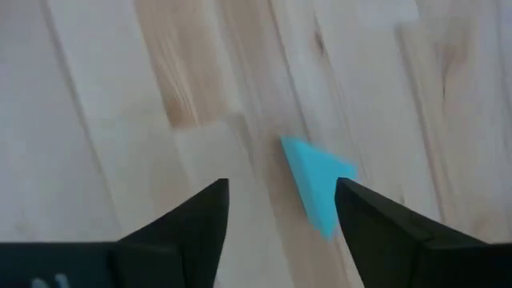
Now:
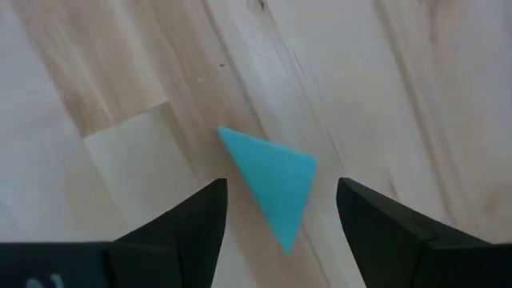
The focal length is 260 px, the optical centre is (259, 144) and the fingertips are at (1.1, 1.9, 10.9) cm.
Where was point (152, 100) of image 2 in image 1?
[230, 110]
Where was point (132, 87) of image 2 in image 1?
[217, 98]
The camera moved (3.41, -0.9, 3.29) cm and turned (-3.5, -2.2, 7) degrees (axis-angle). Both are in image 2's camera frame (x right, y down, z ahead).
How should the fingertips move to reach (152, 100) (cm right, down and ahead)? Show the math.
Same point in image 1: (230, 110)
Lens distortion: small
Corrected for the turn = (230, 110) rotated by (3.5, 2.2, -7) degrees = (235, 97)
Shift in x = 235 - 152 = 83 px
Pixels from centre = 235 - 259 = -24 px
Depth = (focal length × move right - pixels from centre × move ahead) / shift = (260 × 3.41 - (-24) × 3.29) / 83 = (886.6 - (-78.96)) / 83 = 965.56 / 83 = 11.6 cm
Right of the camera = (x - centre x) × depth / focal length = (152 - 259) × 11.6 / 260 = -4.8 cm
Down from the camera = (y - centre y) × depth / focal length = (100 - 144) × 11.6 / 260 = -2.0 cm
Offset = (right, down, depth) - fingertips = (-4.8, -2.0, 11.6) - (1.1, 1.9, 10.9) = (-5.9, -3.9, 0.7) cm
Would the fingertips close on that exact spot? no
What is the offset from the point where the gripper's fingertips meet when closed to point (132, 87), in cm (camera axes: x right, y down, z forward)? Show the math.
Same point in image 1: (217, 98)
Lens distortion: small
Corrected for the turn = (217, 98) rotated by (3.5, 2.2, -7) degrees = (220, 87)
Shift in x = 220 - 132 = 88 px
Pixels from centre = 220 - 259 = -39 px
Depth = (focal length × move right - pixels from centre × move ahead) / shift = (260 × 3.41 - (-39) × 3.29) / 88 = (886.6 - (-128.31)) / 88 = 1014.91 / 88 = 11.5 cm
Right of the camera = (x - centre x) × depth / focal length = (132 - 259) × 11.5 / 260 = -5.6 cm
Down from the camera = (y - centre y) × depth / focal length = (87 - 144) × 11.5 / 260 = -2.5 cm
Offset = (right, down, depth) - fingertips = (-5.6, -2.5, 11.5) - (1.1, 1.9, 10.9) = (-6.7, -4.4, 0.6) cm
Would the fingertips close on that exact spot? no
